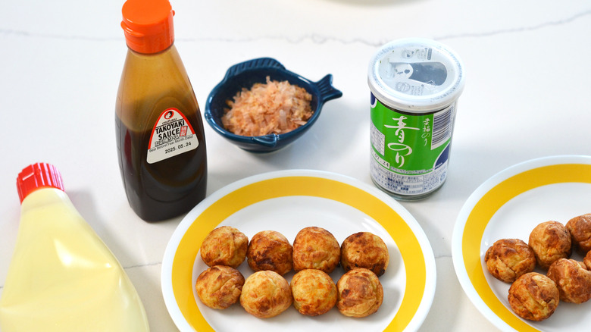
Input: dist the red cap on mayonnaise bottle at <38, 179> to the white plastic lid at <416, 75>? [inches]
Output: 11.8 inches
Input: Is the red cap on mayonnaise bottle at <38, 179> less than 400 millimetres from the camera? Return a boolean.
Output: False
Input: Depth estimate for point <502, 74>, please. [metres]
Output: 0.870 metres
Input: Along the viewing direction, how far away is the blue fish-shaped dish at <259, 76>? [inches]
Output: 33.1 inches
